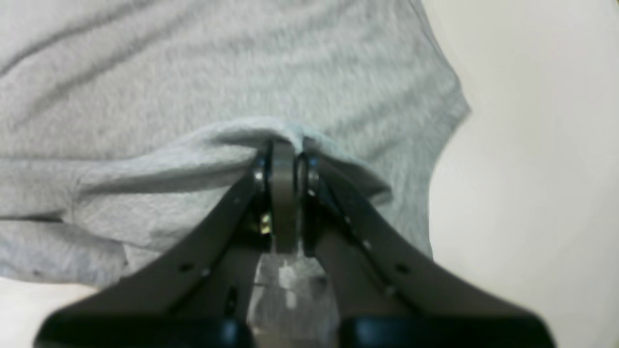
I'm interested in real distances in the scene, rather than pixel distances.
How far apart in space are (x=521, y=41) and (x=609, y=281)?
190mm

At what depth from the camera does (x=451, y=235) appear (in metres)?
0.18

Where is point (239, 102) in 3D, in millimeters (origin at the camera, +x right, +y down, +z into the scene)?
(-57, -59, 215)

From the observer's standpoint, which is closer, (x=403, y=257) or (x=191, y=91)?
(x=403, y=257)

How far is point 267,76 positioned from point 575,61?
0.827 ft

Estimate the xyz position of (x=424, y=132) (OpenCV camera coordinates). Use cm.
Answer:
(8.6, -3.1, 19.9)

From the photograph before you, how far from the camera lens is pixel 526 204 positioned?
18.6cm

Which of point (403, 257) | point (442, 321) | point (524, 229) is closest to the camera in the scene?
point (442, 321)

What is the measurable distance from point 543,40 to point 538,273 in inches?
7.41

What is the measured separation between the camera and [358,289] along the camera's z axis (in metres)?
0.07

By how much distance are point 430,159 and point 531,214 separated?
0.08 meters

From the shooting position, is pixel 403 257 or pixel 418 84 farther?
pixel 418 84

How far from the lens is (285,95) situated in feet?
0.70

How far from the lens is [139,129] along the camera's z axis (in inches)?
8.52

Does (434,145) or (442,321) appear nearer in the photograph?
(442,321)

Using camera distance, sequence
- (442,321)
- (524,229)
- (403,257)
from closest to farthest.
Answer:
(442,321) < (403,257) < (524,229)

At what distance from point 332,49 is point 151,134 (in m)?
0.16

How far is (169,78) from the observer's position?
0.739 ft

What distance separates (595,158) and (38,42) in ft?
1.57

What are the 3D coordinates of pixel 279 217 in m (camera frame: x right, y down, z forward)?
(-0.011, 0.016, 0.096)

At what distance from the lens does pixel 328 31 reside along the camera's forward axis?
0.23 metres

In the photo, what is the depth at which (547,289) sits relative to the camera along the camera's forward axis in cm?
17.3

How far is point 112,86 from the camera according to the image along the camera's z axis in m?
0.23
